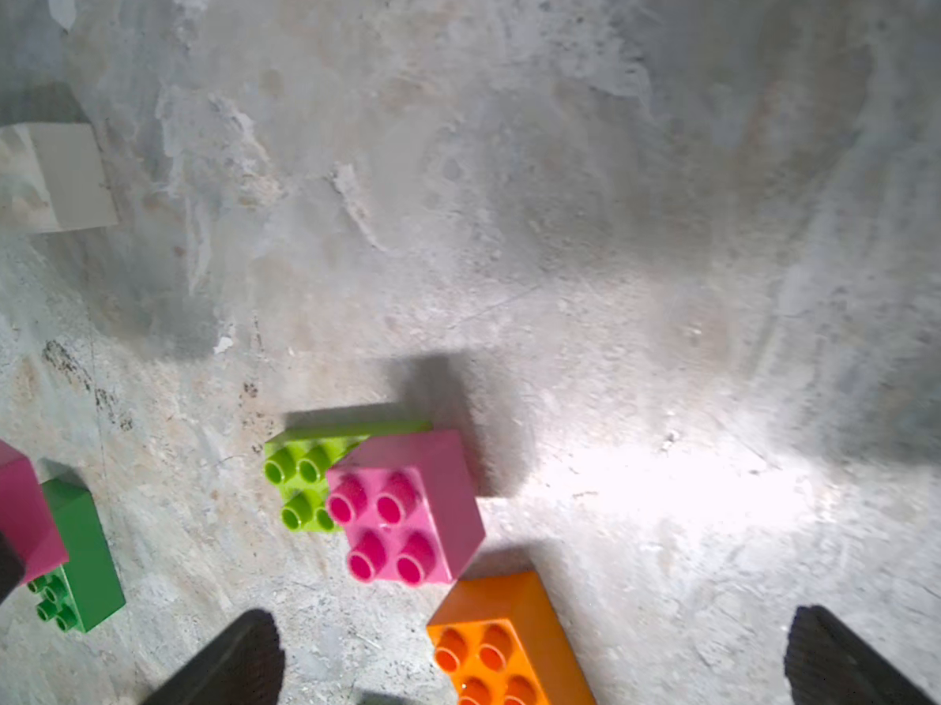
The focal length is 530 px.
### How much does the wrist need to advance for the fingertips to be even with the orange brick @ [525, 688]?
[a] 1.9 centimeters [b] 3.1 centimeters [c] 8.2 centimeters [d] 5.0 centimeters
b

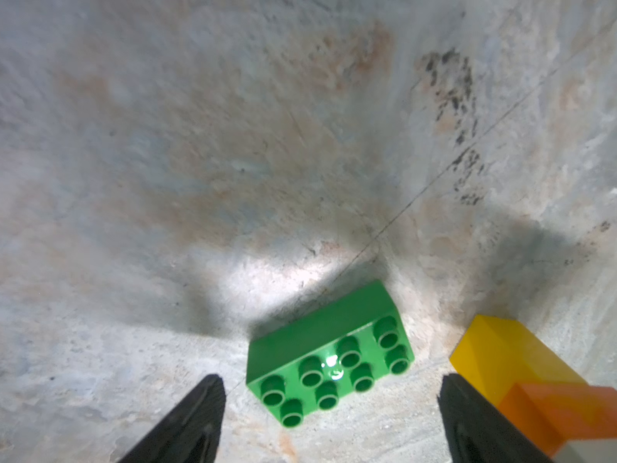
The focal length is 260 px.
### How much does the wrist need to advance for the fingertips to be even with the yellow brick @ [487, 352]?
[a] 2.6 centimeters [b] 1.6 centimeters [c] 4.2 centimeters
a

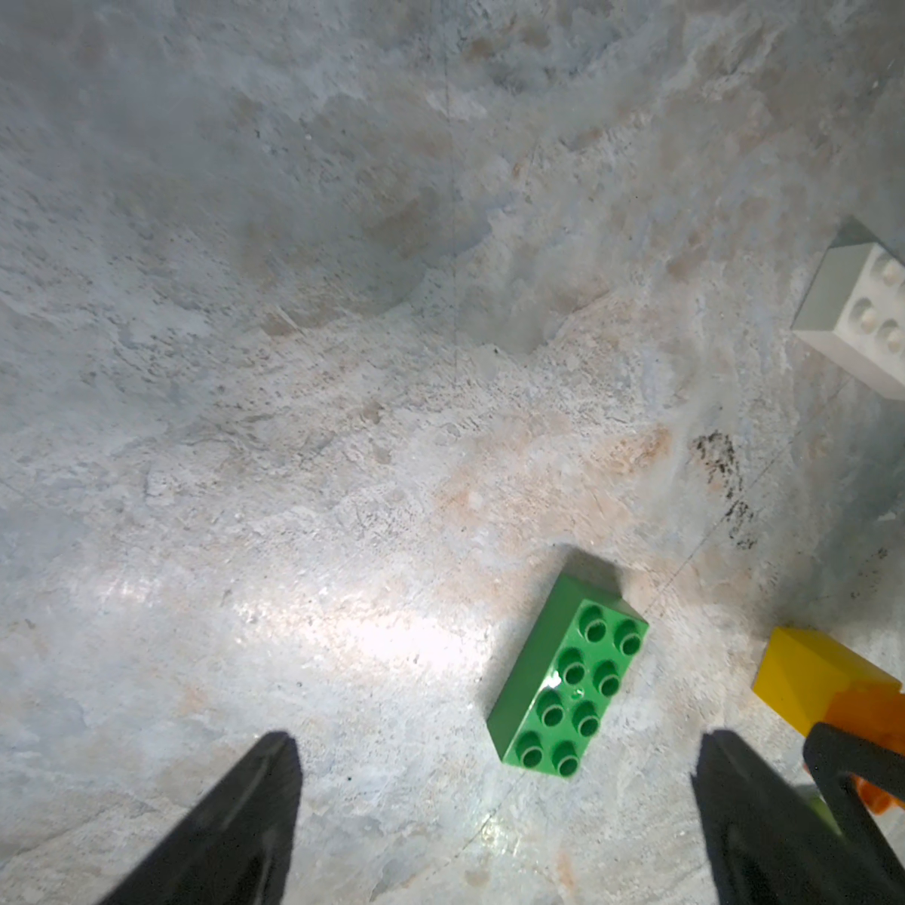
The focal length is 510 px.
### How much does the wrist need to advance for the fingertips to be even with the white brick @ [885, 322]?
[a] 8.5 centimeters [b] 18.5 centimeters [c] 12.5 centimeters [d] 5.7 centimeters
c

